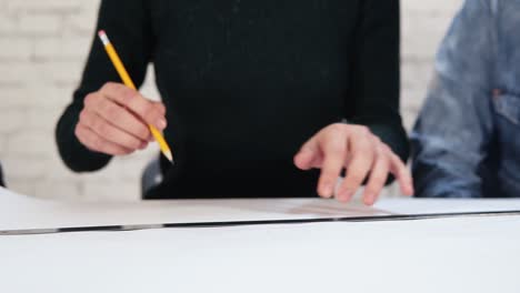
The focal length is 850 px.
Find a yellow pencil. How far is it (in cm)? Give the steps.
Pixel: (132, 86)
Edge pixels: (100, 31), (172, 162)
Size in the image = sqrt((172 - 100)^2 + (162 - 31)^2) = 149 px
Real size ≈ 17.5 cm
Depth = focal length * real size / size in the image = 850 * 17.5 / 149 = 99.8 cm
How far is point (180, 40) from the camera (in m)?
1.21
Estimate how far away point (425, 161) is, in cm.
129.8
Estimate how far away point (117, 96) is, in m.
0.94
